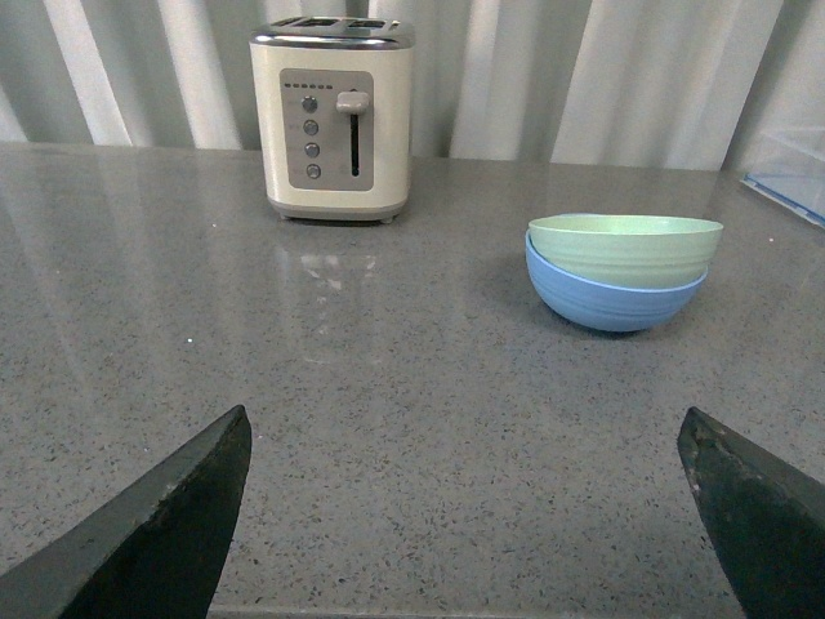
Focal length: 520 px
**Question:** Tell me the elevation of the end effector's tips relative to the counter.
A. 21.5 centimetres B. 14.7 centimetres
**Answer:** B

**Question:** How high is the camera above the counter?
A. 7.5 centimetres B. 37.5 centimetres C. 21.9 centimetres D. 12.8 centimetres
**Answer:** C

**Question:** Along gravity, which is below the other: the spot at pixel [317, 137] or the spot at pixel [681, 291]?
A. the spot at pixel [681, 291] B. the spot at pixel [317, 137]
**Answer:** A

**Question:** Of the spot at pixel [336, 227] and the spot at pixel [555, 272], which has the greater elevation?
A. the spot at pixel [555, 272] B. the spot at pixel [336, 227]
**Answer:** A

